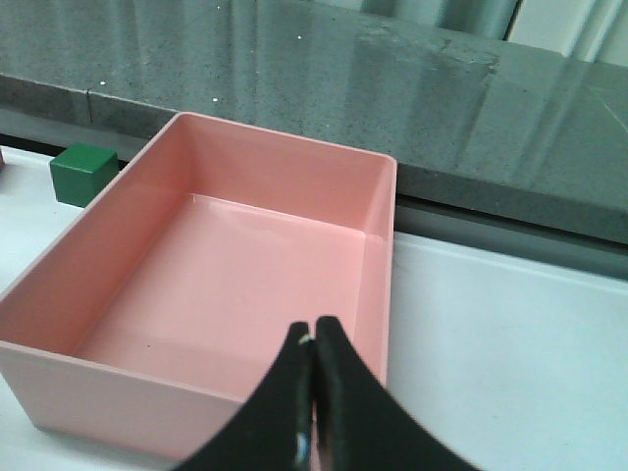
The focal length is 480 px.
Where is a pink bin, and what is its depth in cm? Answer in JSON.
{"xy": [236, 231], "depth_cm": 52.7}
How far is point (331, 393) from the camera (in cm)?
8.1
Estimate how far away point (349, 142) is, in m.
0.541
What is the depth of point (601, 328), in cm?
51.0
